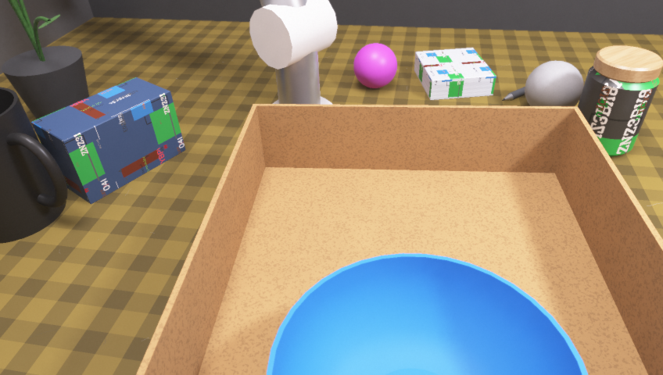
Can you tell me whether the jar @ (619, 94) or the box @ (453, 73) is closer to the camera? the jar
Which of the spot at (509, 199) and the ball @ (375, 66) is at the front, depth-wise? the spot at (509, 199)
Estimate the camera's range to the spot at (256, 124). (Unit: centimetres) approximately 46.8 centimetres
